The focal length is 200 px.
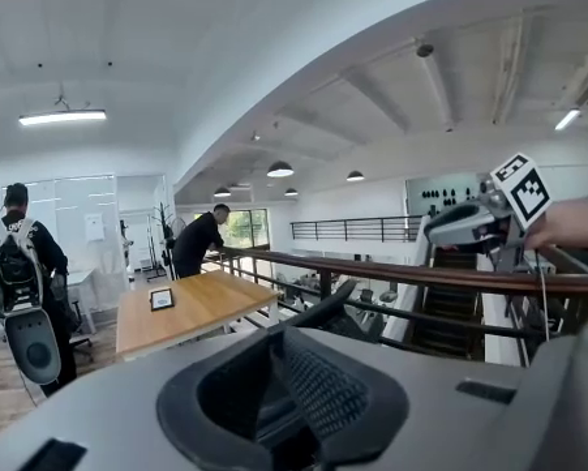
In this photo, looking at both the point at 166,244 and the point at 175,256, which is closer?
the point at 175,256

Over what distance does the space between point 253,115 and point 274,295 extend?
144.2 centimetres

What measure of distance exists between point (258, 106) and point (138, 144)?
287.1 centimetres

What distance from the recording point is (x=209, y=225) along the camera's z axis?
2.06 metres

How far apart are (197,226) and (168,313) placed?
3.946 feet

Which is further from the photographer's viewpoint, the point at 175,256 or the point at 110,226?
the point at 110,226

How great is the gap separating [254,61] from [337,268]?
1702mm

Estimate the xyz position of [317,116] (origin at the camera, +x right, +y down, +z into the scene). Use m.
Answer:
(0.612, -2.919, 4.434)

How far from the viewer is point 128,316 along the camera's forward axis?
92.0 cm

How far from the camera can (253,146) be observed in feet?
16.82

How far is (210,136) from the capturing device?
6.454 ft

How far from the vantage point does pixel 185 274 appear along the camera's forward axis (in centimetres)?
192.7

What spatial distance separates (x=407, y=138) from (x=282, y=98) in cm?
576.3

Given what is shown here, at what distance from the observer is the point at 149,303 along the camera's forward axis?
111.8 cm

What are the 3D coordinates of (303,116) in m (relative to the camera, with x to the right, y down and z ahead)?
(0.251, -2.812, 4.270)

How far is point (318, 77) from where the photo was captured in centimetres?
107.5

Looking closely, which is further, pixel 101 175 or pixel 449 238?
pixel 101 175

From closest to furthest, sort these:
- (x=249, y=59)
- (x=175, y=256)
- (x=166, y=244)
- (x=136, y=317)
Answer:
1. (x=136, y=317)
2. (x=249, y=59)
3. (x=175, y=256)
4. (x=166, y=244)

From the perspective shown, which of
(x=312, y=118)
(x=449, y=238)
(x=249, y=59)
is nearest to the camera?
(x=449, y=238)

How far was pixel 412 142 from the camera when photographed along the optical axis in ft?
17.28

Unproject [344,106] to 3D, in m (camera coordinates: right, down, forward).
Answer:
(1.200, -2.952, 4.016)

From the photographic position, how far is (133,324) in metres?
0.85

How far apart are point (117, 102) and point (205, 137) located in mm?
2014
